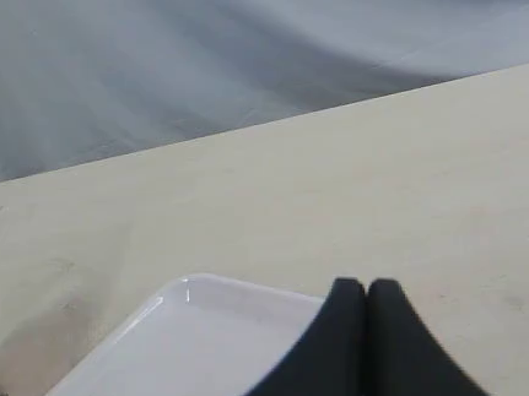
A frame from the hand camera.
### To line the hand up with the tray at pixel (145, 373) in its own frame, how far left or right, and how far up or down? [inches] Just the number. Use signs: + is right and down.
(-5.1, 7.2)

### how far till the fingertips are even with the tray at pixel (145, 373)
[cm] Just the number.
21.9

